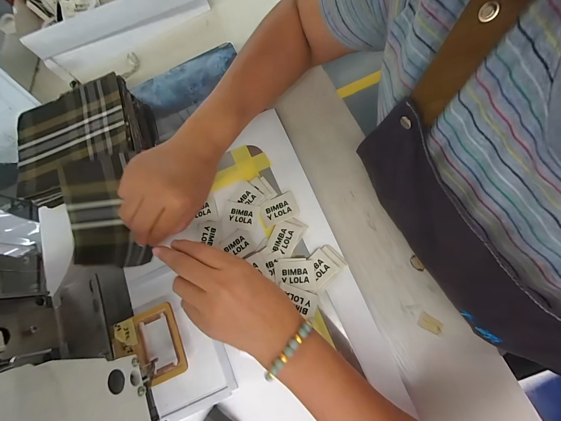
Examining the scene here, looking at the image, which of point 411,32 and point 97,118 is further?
point 97,118

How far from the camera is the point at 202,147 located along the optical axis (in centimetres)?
27.7

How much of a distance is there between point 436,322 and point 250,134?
0.340 metres

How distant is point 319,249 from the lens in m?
0.305

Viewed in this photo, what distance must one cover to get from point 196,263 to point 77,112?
12.77 inches

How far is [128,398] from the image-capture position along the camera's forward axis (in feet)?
0.674

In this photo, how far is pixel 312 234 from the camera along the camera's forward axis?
31.1cm

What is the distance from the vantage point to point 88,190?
33.5 cm

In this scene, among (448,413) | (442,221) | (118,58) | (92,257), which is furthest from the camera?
(118,58)

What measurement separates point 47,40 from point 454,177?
61.9cm

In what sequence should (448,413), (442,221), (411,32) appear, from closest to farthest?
(411,32) → (442,221) → (448,413)

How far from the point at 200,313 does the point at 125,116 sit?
0.305m

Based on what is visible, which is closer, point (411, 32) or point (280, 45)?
point (411, 32)

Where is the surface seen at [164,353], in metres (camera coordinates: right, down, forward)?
(-0.142, 0.176, 0.304)

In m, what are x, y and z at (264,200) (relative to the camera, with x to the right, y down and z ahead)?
(-0.021, -0.013, 0.328)

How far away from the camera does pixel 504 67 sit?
0.162 metres

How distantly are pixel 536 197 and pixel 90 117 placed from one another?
503 mm

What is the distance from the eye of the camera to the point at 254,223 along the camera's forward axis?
324 mm

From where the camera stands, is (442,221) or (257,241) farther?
(257,241)

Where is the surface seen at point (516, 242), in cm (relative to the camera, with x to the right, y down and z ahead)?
(17.2, 2.4, 18.0)

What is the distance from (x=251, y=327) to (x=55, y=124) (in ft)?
1.335

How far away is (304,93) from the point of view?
1.258 ft

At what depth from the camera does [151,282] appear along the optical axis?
328 mm
